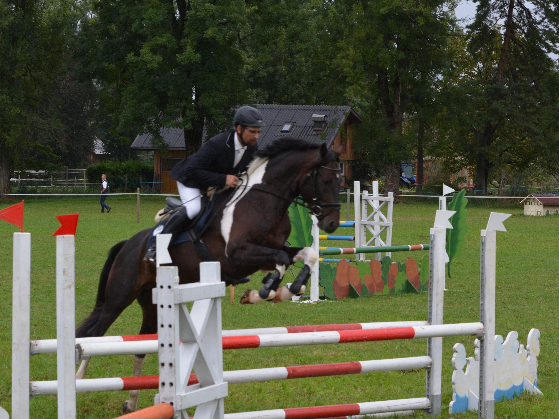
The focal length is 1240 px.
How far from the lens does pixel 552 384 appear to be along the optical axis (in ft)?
30.5

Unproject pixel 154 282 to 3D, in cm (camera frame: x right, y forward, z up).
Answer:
(-88, 872, -52)

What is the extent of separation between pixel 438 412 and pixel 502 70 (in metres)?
54.9

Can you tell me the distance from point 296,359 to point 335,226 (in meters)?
2.48

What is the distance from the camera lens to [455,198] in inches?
730

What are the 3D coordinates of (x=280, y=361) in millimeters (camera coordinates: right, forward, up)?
(6, 10507, -1287)

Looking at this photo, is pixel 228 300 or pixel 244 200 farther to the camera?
pixel 228 300

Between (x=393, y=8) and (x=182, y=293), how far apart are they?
168ft

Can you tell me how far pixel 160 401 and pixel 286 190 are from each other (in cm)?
426

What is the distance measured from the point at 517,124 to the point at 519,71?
3187 millimetres

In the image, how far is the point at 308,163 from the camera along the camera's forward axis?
347 inches

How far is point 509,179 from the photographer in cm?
7667

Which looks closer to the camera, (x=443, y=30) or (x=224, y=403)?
(x=224, y=403)

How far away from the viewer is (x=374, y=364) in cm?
740

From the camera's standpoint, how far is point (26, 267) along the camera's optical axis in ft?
18.0

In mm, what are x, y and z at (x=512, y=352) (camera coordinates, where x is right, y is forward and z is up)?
(1585, 8450, -976)

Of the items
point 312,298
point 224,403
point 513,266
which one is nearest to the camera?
point 224,403

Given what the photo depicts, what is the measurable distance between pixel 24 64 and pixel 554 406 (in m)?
45.9

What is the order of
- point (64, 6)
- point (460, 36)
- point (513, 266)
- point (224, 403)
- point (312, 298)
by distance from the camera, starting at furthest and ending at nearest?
1. point (460, 36)
2. point (64, 6)
3. point (513, 266)
4. point (312, 298)
5. point (224, 403)

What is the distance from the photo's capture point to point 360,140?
197ft

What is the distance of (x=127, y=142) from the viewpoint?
5634 centimetres

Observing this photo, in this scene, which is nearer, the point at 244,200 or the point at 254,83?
the point at 244,200

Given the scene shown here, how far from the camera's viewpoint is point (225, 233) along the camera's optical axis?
8495mm
